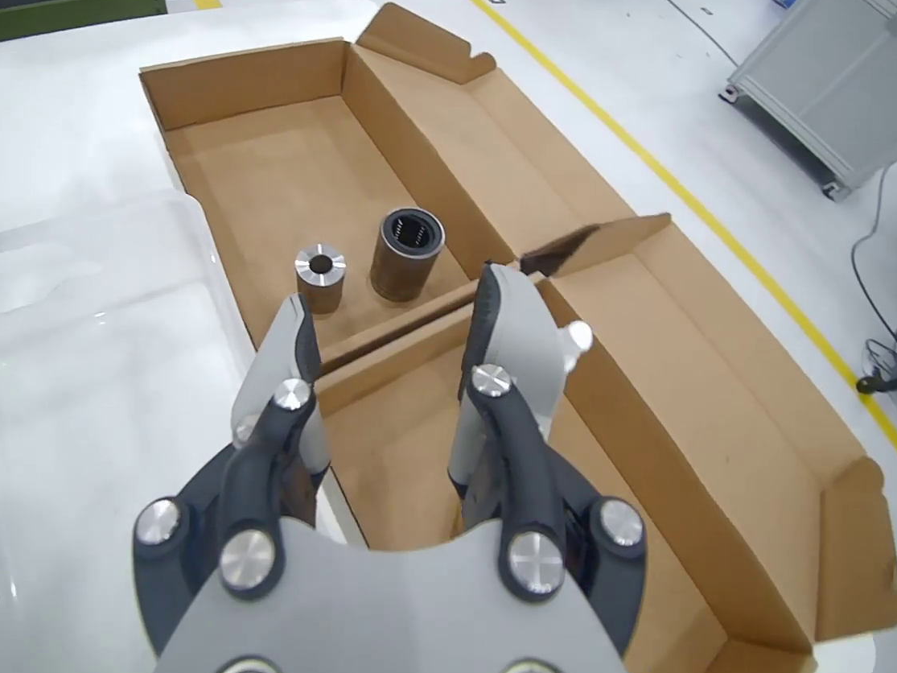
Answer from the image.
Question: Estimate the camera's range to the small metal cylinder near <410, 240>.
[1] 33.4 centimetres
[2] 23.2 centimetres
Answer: [1]

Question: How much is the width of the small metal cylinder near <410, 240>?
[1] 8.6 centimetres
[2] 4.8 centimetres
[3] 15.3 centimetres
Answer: [2]

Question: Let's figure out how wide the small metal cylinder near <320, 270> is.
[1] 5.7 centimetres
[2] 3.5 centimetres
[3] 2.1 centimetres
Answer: [2]

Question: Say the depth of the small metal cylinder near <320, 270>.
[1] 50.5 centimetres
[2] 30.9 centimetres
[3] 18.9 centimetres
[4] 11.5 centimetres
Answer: [2]

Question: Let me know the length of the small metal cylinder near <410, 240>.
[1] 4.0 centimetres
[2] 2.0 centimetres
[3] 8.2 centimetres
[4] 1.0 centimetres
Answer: [3]

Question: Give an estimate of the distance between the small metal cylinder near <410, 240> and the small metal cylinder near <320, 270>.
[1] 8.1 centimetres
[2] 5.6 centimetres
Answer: [1]

